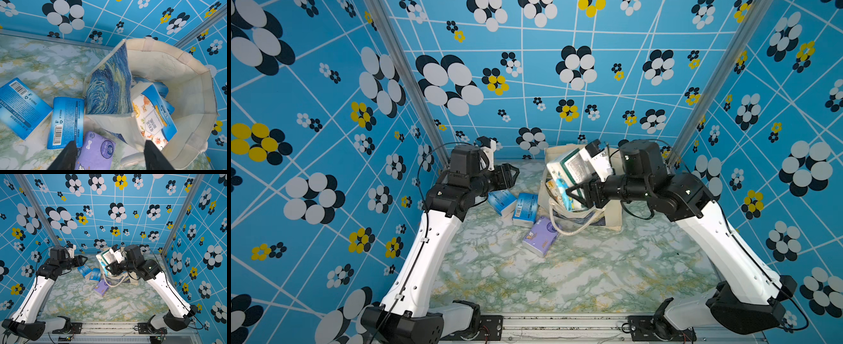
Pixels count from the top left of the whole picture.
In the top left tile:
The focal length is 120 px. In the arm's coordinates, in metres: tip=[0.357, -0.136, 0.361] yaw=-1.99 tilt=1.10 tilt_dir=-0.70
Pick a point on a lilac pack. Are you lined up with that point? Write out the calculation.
Lilac pack: at (93, 163)
Spot straight below the gripper: (52, 157)
Offset right in the picture ≈ 0.107 m
Offset up in the picture ≈ -0.016 m
Picture right, in the arm's axes = (cos(yaw), sin(yaw)) = (cos(-1.99), sin(-1.99)) = (-0.407, -0.913)
Picture up, in the arm's axes = (-sin(yaw), cos(yaw)) = (0.913, -0.407)
Move = offset right × picture right + offset up × picture up = 0.107 × (-0.407, -0.913) + (-0.016) × (0.913, -0.407) = (-0.058, -0.091) m
Goal = tip + move = (0.357, -0.136) + (-0.058, -0.091) = (0.299, -0.227) m
Distance to move = √((-0.058)² + (-0.091)²) = 0.108 m
Lined up (within 0.02 m)? 0.108 ≥ 0.02, so no
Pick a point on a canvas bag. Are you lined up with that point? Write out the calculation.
Canvas bag: at (192, 89)
Spot straight below the gripper: (52, 157)
Offset right in the picture ≈ 0.366 m
Offset up in the picture ≈ 0.177 m
Picture right, in the arm's axes = (cos(yaw), sin(yaw)) = (cos(-1.99), sin(-1.99)) = (-0.407, -0.913)
Picture up, in the arm's axes = (-sin(yaw), cos(yaw)) = (0.913, -0.407)
Move = offset right × picture right + offset up × picture up = 0.366 × (-0.407, -0.913) + 0.177 × (0.913, -0.407) = (0.013, -0.406) m
Goal = tip + move = (0.357, -0.136) + (0.013, -0.406) = (0.370, -0.542) m
Distance to move = √(0.013² + (-0.406)²) = 0.406 m
Lined up (within 0.02 m)? 0.406 ≥ 0.02, so no
